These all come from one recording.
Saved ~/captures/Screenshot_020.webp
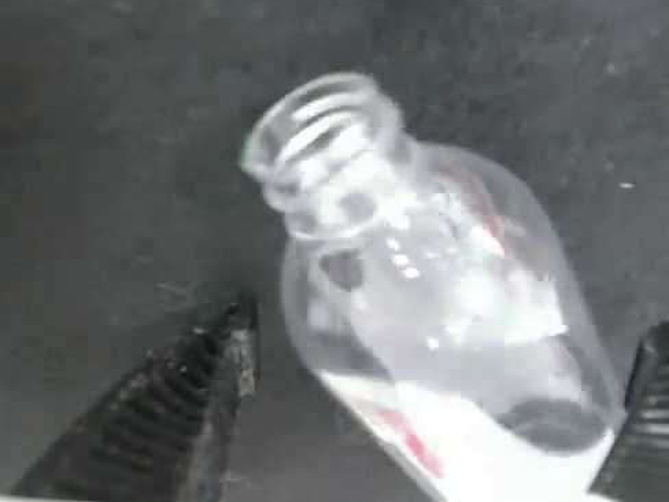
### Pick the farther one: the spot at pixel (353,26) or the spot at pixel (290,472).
the spot at pixel (290,472)

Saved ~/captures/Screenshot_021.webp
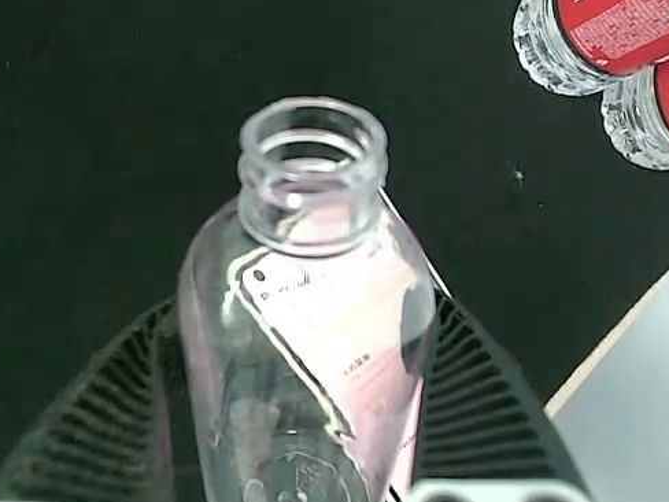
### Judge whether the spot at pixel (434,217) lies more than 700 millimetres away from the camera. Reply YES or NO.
NO

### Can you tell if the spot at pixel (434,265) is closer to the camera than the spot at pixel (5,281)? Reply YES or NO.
NO

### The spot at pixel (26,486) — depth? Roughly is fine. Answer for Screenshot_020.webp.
82 millimetres

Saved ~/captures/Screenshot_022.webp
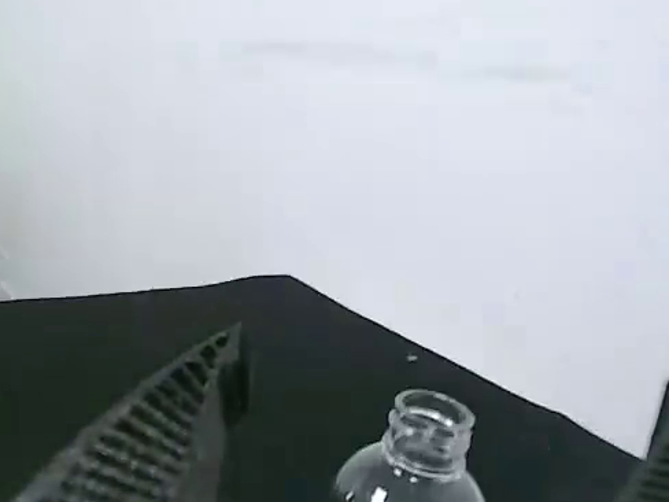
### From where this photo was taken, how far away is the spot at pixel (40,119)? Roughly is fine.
835 millimetres

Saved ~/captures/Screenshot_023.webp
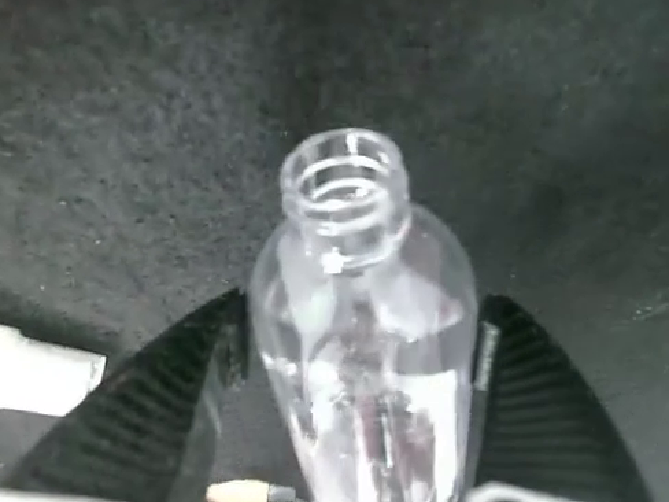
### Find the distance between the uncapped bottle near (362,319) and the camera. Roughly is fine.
114 millimetres

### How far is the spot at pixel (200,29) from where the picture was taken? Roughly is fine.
102 millimetres

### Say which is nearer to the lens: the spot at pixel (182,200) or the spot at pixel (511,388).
the spot at pixel (511,388)

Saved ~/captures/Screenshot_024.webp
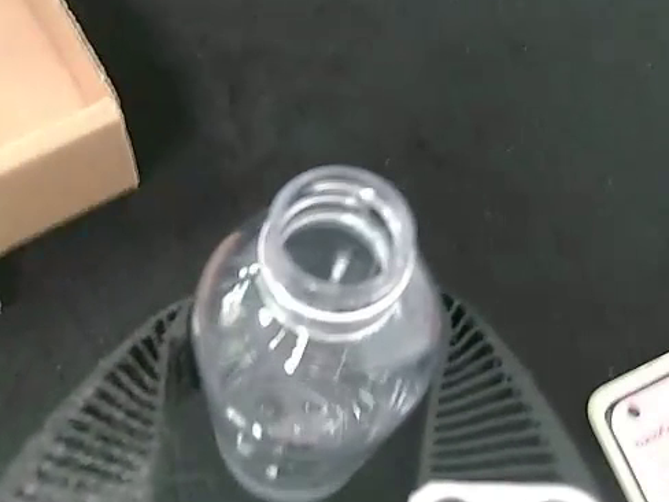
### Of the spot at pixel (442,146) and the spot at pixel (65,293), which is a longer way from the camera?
the spot at pixel (442,146)

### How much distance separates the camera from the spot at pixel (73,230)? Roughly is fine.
217 millimetres

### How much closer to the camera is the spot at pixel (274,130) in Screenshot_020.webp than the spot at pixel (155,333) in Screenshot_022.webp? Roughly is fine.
294 millimetres

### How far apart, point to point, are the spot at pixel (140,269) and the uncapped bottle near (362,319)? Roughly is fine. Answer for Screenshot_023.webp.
66 millimetres

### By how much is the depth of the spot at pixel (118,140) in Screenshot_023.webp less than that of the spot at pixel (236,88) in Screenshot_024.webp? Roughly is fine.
119 millimetres

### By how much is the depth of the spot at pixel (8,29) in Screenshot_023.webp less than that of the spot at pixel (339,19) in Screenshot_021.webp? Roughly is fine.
178 millimetres

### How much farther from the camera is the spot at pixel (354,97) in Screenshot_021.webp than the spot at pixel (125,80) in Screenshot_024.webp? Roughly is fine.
46 millimetres

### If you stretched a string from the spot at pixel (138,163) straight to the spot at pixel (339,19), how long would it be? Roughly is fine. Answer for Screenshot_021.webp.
114 millimetres

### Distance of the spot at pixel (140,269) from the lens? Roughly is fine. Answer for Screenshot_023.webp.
152 millimetres

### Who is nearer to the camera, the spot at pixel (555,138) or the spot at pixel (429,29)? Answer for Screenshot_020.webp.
the spot at pixel (429,29)

